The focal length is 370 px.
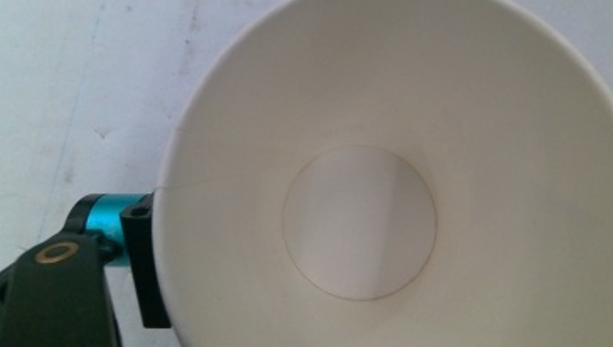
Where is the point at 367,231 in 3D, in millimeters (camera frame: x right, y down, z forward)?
(22, 20, 129)

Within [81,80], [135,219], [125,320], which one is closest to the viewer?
[135,219]

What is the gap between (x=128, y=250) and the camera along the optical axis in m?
0.071

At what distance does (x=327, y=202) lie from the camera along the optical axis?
121 millimetres

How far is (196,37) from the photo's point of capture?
0.147 m

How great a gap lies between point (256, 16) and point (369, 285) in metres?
0.113

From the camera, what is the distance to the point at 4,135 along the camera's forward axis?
0.144m

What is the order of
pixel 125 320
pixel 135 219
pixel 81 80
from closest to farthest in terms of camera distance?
pixel 135 219 < pixel 125 320 < pixel 81 80

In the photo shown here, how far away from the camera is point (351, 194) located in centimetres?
13.0

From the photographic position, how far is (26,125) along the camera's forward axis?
144mm

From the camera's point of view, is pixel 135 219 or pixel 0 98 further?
pixel 0 98

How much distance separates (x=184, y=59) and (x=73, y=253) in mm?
101

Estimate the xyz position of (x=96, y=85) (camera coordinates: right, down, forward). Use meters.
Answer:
(-0.082, -0.035, 0.145)

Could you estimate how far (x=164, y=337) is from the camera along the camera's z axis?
5.06 inches

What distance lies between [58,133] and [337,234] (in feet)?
0.370

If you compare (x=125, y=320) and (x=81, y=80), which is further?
(x=81, y=80)

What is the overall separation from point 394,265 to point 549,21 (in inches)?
4.63

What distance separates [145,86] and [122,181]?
3.8 centimetres

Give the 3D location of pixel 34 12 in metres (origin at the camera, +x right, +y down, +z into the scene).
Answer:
(-0.111, -0.066, 0.152)

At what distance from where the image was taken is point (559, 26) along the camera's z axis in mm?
142

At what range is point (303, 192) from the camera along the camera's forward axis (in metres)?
0.111
